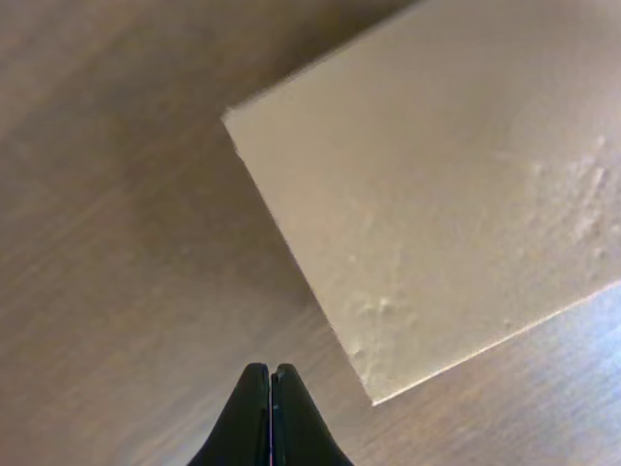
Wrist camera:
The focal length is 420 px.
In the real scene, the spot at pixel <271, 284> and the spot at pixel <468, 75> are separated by 0.179 m, point to point.
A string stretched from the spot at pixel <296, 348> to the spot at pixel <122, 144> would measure 0.190 m.
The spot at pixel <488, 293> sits 0.159 m from the camera.
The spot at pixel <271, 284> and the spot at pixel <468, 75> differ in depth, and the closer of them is the spot at pixel <468, 75>.
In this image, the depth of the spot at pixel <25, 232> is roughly 0.290 m.
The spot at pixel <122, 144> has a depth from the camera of 0.287 m.
